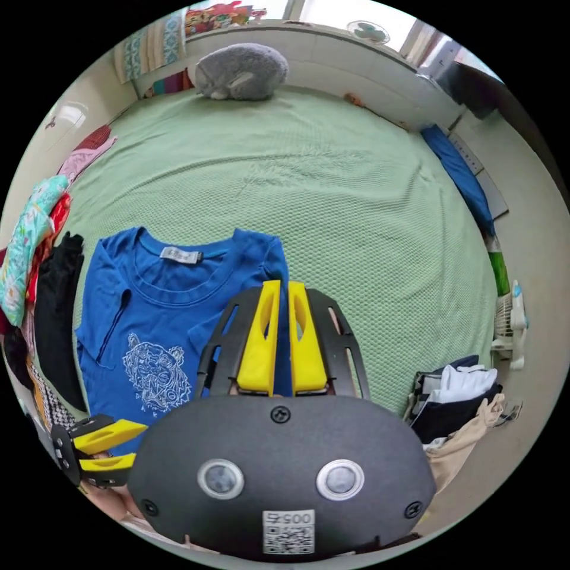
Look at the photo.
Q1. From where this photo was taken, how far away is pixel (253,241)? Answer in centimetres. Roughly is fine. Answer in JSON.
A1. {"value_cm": 23}

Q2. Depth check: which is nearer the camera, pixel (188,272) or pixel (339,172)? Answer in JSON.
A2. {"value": "pixel (188,272)"}

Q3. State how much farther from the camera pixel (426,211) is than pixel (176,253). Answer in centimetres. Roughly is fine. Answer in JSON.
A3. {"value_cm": 11}

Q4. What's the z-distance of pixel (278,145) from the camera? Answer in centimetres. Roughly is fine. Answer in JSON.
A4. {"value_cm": 32}

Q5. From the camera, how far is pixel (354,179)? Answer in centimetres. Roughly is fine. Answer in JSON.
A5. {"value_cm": 31}

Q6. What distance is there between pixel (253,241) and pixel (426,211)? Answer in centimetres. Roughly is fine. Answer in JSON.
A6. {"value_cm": 46}

